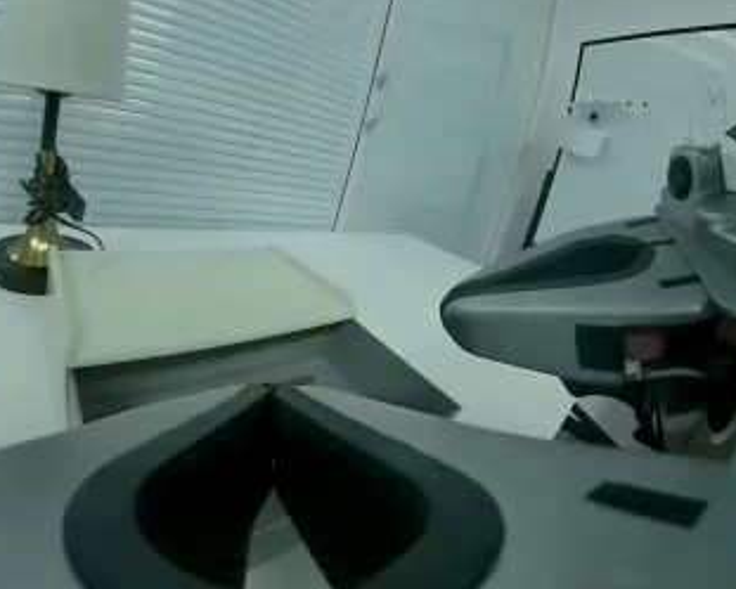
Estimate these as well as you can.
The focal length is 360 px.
What's the depth to the surface at column 102, row 353?
=> roughly 16.9 cm
Distance between the surface at column 102, row 353 and the surface at column 441, row 285 please
=> roughly 65.8 cm
How far from the camera would you say the surface at column 301, row 162 is?
=> roughly 72.6 cm
camera to the surface at column 197, row 164 distance pls
=> roughly 56.2 cm
